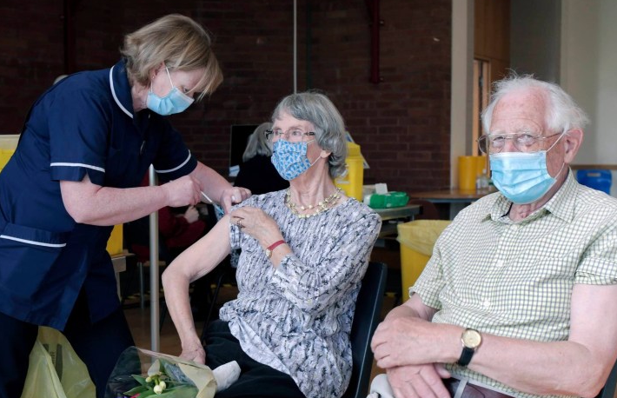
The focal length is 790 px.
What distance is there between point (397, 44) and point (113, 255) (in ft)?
15.7

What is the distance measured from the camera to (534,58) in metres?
9.76

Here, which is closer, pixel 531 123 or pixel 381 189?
pixel 531 123

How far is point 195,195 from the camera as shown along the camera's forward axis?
195 cm

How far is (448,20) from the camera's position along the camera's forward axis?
267 inches

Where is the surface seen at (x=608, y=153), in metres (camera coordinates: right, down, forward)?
(3.74, -0.57, 10.07)

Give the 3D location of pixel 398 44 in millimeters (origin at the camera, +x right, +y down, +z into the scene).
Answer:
(771, -1325, 6880)

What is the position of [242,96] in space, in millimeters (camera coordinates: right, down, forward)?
(-578, -894, 6877)

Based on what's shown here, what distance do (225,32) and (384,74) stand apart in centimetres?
142

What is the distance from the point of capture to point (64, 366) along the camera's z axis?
7.05 ft

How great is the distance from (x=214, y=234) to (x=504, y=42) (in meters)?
8.19

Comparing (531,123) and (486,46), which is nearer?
(531,123)

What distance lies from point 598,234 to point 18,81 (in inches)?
208

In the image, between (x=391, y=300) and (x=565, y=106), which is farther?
(x=391, y=300)

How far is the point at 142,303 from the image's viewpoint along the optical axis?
517 centimetres

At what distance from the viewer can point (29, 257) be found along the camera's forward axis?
1.83m

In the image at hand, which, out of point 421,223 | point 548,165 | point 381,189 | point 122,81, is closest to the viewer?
point 548,165

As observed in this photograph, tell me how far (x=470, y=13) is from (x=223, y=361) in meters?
5.87

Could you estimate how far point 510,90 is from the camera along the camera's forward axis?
1669 mm

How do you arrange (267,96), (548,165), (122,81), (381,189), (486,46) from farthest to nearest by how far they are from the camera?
(486,46) → (267,96) → (381,189) → (122,81) → (548,165)

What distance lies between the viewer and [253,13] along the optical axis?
22.5 ft

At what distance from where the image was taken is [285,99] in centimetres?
208

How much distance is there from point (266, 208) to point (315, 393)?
51 cm
